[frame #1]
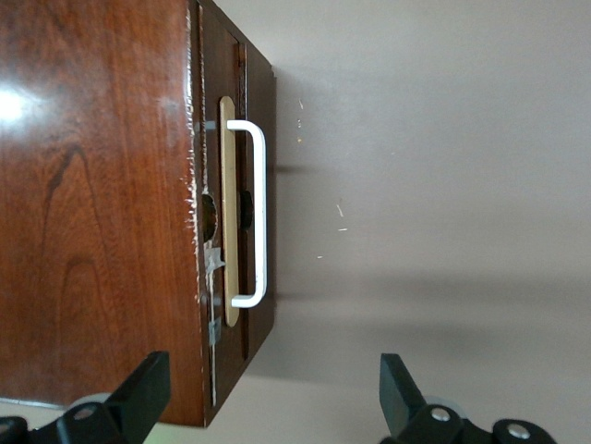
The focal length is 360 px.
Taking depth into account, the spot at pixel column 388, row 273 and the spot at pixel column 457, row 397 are 184 millimeters apart.
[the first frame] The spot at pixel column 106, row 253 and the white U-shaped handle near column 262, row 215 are 129 millimeters apart.
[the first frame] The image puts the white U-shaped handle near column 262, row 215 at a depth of 310 millimeters.
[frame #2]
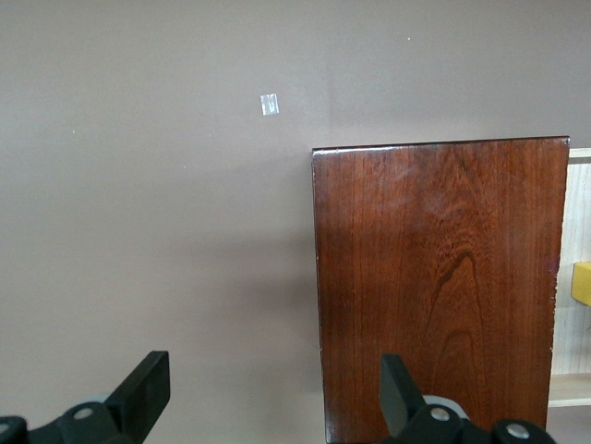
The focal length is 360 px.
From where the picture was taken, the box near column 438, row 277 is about 379 millimeters away.
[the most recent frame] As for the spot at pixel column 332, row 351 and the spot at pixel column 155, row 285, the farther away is the spot at pixel column 155, row 285.
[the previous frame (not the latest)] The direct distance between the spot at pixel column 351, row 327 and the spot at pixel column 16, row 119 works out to 413 millimeters.
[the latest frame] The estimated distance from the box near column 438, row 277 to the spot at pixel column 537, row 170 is 146 millimeters.
